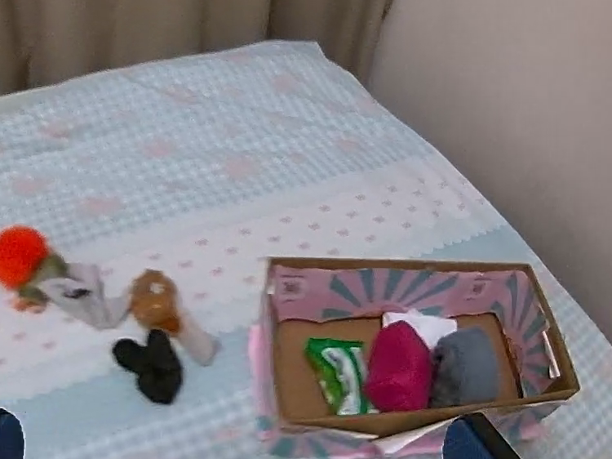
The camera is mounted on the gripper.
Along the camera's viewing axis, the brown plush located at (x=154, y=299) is 53.4 centimetres out.
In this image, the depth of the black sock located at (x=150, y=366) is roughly 49.7 centimetres.
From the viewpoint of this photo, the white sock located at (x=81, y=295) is 54.7 centimetres away.
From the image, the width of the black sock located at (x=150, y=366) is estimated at 7.2 centimetres.
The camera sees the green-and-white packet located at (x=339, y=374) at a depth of 48.3 centimetres.
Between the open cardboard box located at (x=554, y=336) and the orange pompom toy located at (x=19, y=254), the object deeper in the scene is the orange pompom toy.
